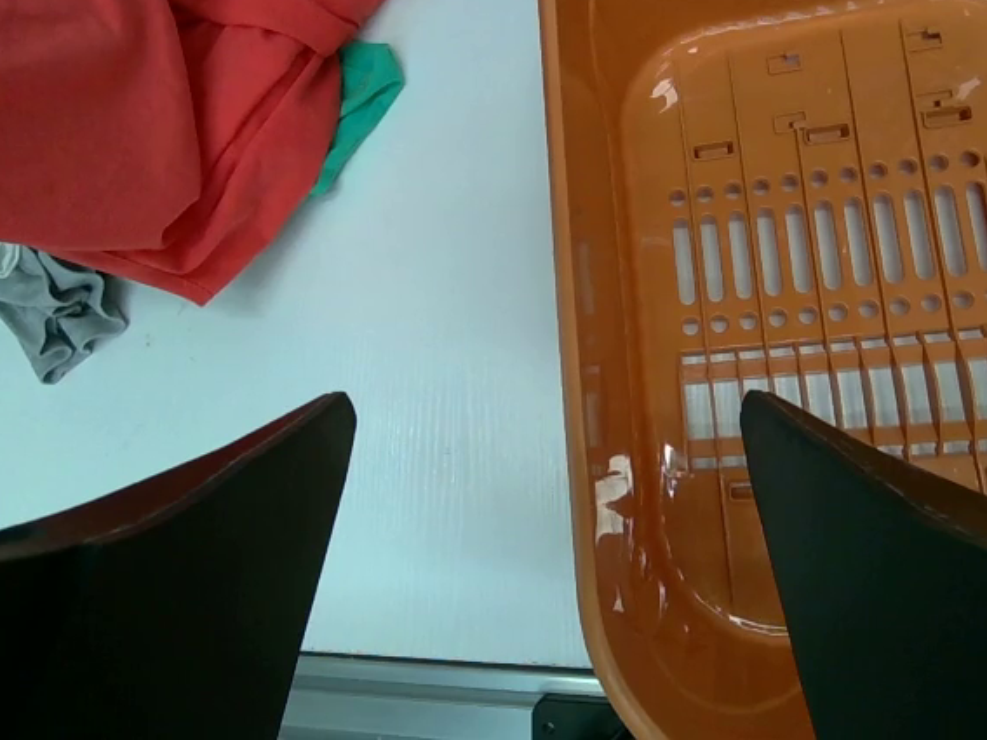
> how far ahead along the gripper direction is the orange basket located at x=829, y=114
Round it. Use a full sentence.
Moving straight along its axis, the tool tip reaches the level of the orange basket located at x=829, y=114 after 0.26 metres.
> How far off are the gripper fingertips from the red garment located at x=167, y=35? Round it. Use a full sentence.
The gap from the gripper tips to the red garment located at x=167, y=35 is around 0.37 metres.
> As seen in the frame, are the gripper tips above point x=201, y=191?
No.
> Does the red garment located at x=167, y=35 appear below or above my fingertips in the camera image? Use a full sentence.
The red garment located at x=167, y=35 appears above the fingertips in the camera image.
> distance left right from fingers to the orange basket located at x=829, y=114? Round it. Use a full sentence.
The side-to-side move that centers the gripper on the orange basket located at x=829, y=114 is 0.16 metres to the right.
